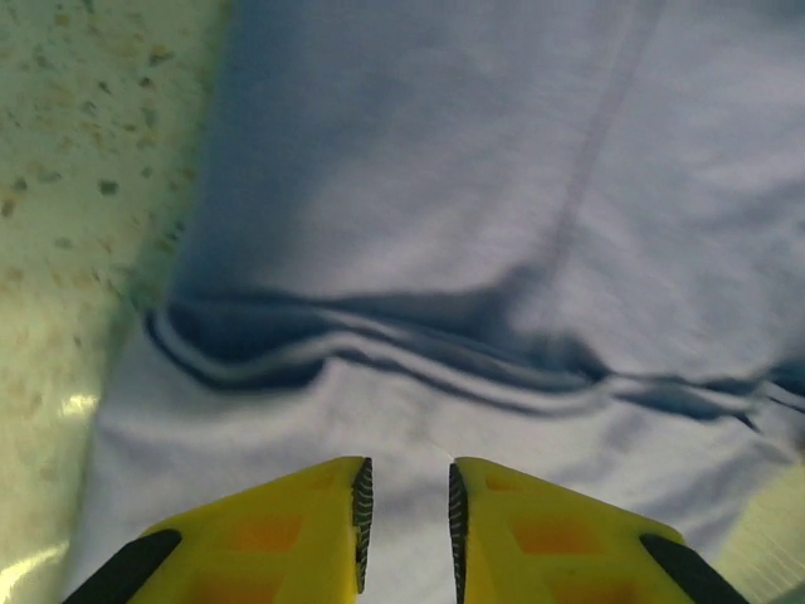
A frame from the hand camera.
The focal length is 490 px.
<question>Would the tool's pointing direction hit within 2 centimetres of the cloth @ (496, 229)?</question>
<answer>No</answer>
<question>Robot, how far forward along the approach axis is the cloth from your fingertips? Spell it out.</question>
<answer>Five centimetres</answer>
